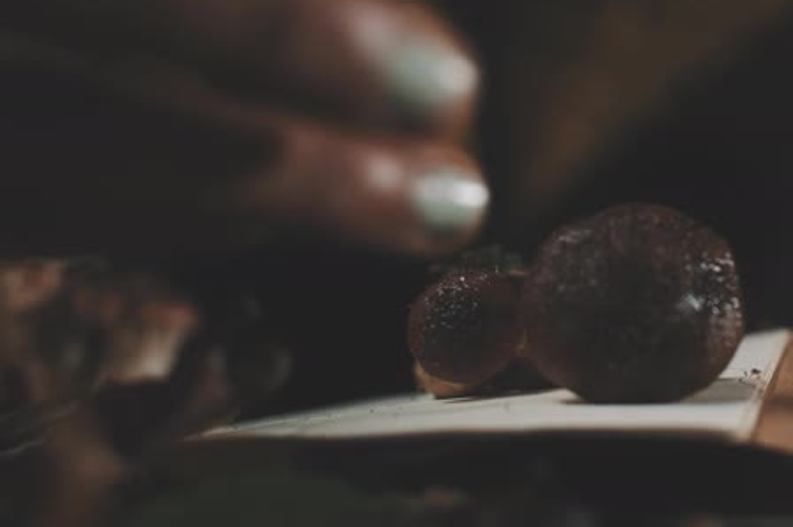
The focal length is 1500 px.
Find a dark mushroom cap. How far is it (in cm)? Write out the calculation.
Location: (632, 306)
Endpoints: (524, 317), (740, 296)
Apparent size = √((740 - 524)² + (317 - 296)²) = 217 px
Physical size ≈ 2.5 cm
Distance from the camera = focal length × physical size / apparent size = 1500 × 2.5 / 217 = 17.3 cm
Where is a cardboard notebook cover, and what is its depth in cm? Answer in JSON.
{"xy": [740, 409], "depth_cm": 15.9}
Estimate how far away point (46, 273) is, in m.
0.204
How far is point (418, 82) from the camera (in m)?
0.155
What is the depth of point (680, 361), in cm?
17.3
